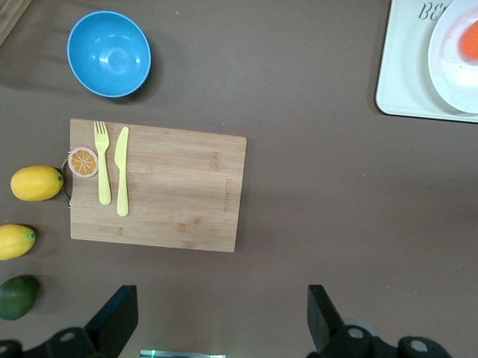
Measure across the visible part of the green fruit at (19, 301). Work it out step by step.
Real size: about 7.7 cm
Edges: (19, 276), (19, 317)
Size in the image = 317 - 276 = 41 px
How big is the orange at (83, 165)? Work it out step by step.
Real size: about 5.7 cm
Edges: (83, 147), (83, 177)
Size in the image = 177 - 147 = 30 px
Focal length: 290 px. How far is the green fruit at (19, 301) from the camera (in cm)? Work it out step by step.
Depth = focal length * real size / size in the image = 290 * 7.7 / 41 = 54.5 cm
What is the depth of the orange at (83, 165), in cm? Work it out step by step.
Depth = focal length * real size / size in the image = 290 * 5.7 / 30 = 55.1 cm
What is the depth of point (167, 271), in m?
0.612
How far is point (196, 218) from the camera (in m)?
0.580
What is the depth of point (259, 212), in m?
0.598
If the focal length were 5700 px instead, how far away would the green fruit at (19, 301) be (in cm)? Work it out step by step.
Depth = focal length * real size / size in the image = 5700 * 7.7 / 41 = 1070.5 cm
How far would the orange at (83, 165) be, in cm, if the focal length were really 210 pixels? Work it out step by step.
Depth = focal length * real size / size in the image = 210 * 5.7 / 30 = 39.9 cm
